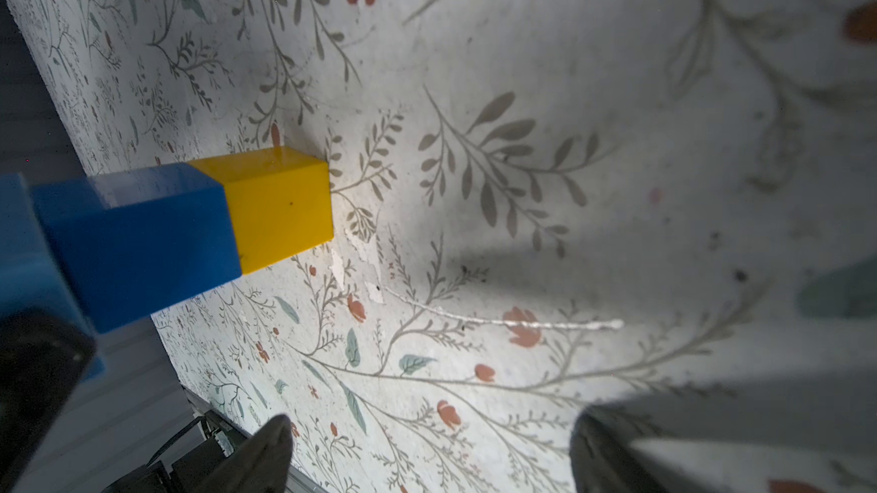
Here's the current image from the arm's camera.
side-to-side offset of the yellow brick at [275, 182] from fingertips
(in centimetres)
About 5.7 cm left.
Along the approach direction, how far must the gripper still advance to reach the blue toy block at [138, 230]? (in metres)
Approximately 0.021 m.
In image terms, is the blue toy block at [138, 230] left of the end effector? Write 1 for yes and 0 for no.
1
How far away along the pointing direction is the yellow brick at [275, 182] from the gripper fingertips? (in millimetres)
50 mm more.
